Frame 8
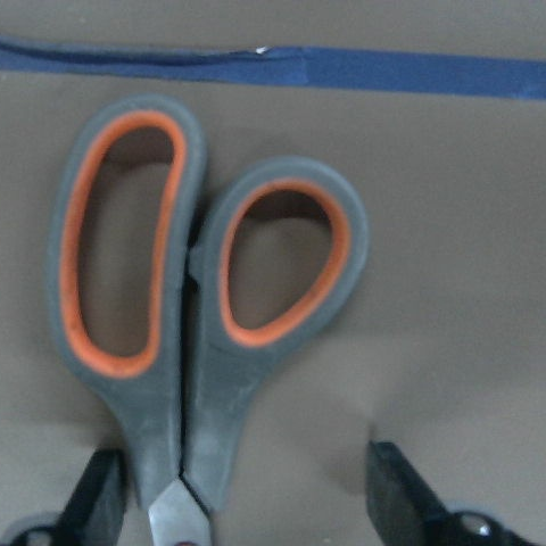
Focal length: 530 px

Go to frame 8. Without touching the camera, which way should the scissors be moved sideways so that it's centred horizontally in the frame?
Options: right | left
right
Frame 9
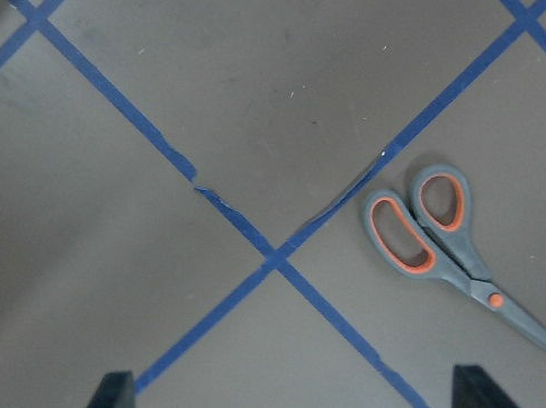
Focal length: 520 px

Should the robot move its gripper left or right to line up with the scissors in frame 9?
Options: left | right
right
